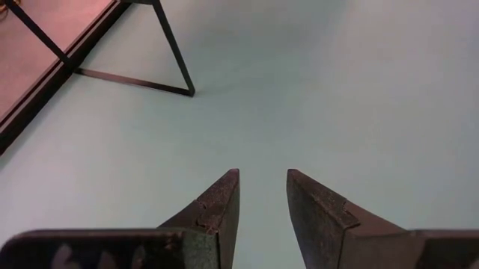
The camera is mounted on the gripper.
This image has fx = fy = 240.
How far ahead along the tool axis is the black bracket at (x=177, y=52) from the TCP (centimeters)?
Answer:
The black bracket at (x=177, y=52) is 18.4 centimeters ahead.
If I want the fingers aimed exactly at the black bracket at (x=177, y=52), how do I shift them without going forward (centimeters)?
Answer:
Translate 8.2 centimeters left and 5.2 centimeters up.
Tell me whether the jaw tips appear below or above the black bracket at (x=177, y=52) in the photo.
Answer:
In the photo, the jaw tips are below the black bracket at (x=177, y=52).
